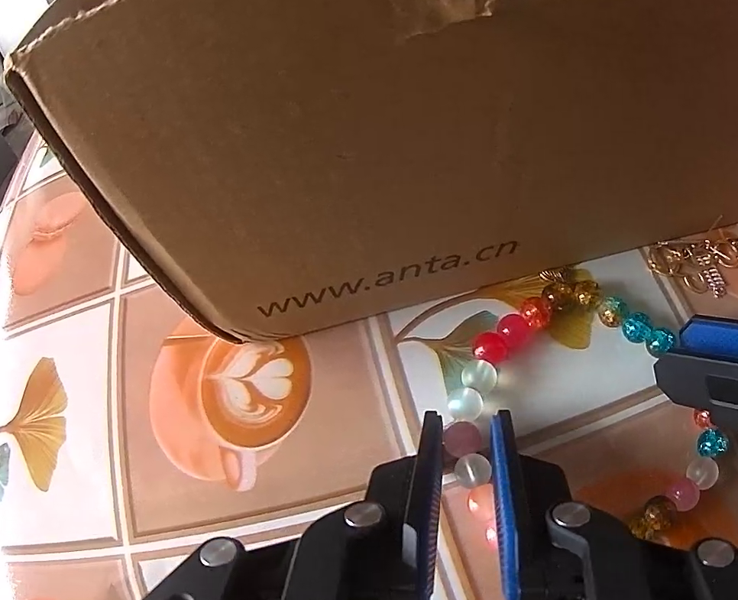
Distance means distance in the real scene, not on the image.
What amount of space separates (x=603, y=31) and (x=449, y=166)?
47 millimetres

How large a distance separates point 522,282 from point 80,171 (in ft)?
0.44

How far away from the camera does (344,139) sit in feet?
0.31

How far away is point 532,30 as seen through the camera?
0.249 ft

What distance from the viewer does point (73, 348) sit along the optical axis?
0.548ft

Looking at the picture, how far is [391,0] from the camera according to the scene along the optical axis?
0.229 feet

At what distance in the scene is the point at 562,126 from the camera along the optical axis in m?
0.10

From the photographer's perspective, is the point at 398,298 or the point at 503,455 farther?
the point at 398,298

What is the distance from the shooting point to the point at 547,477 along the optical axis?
8.9 cm

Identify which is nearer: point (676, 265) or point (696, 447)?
point (696, 447)

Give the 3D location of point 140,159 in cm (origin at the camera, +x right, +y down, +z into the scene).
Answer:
(-4.8, -2.8, 8.6)

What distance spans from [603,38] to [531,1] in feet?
0.06

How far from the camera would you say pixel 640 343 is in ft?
0.43

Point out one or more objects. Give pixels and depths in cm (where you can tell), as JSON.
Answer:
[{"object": "cardboard box", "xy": [465, 131], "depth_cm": 9.7}, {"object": "multicoloured bead strand", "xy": [542, 315]}]

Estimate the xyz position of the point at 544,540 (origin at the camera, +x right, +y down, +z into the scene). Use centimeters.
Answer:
(3.0, 4.3, 7.2)

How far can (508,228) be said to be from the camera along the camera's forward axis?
0.416ft

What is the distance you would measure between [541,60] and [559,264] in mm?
81

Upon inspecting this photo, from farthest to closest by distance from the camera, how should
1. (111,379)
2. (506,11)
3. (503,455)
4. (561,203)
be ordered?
(111,379), (561,203), (503,455), (506,11)
